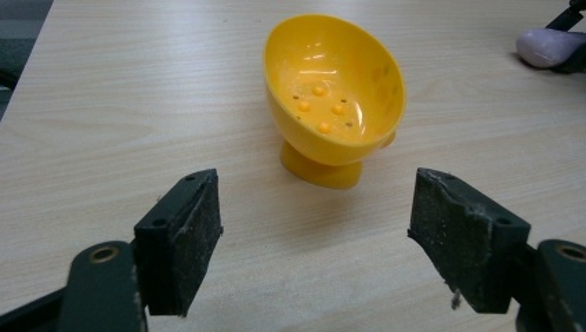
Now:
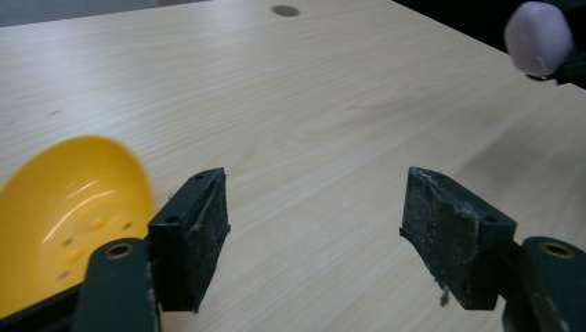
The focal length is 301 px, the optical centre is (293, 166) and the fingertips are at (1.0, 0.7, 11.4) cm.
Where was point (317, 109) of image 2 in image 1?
[494, 72]
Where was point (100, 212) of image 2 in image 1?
[321, 83]
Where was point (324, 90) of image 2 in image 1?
[500, 59]
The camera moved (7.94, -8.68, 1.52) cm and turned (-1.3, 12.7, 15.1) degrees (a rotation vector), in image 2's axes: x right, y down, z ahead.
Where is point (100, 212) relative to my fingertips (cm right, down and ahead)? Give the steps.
In image 1: (321, 83)
Lens distortion: small
Without the rotation = (321, 83) rotated by (1.3, -12.7, -15.1) degrees = (231, 79)
Disparity in y = 79 - 212 = -133 px
Pixels from centre = 79 - 166 = -87 px
Depth = (focal length * move down - pixels from centre * move ahead) / disparity = (301 * (-8.68) - (-87) * 1.52) / (-133) = (-2612.68 - (-132.24)) / (-133) = -2480.44 / (-133) = 18.6 cm
Right of the camera = (x - centre x) * depth / focal length = (100 - 293) * 18.6 / 301 = -11.9 cm
Down from the camera = (y - centre y) * depth / focal length = (212 - 166) * 18.6 / 301 = 2.8 cm
From the fingertips = (right, down, depth) - fingertips = (-11.9, 2.8, 18.6) - (1.0, 0.7, 11.4) = (-12.9, 2.1, 7.2) cm
Between the fingers? no
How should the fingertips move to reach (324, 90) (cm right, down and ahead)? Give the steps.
In image 1: (500, 59)
Lens distortion: small
Without the rotation = (500, 59) rotated by (1.3, -12.7, -15.1) degrees = (385, 25)
Disparity in y = 25 - 90 = -65 px
Pixels from centre = 25 - 166 = -141 px
Depth = (focal length * move down - pixels from centre * move ahead) / disparity = (301 * (-8.68) - (-141) * 1.52) / (-65) = (-2612.68 - (-214.32)) / (-65) = -2398.36 / (-65) = 36.9 cm
Right of the camera = (x - centre x) * depth / focal length = (324 - 293) * 36.9 / 301 = 3.8 cm
Down from the camera = (y - centre y) * depth / focal length = (90 - 166) * 36.9 / 301 = -9.3 cm
From the fingertips = (right, down, depth) - fingertips = (3.8, -9.3, 36.9) - (1.0, 0.7, 11.4) = (2.8, -10.0, 25.5) cm
Between the fingers? no
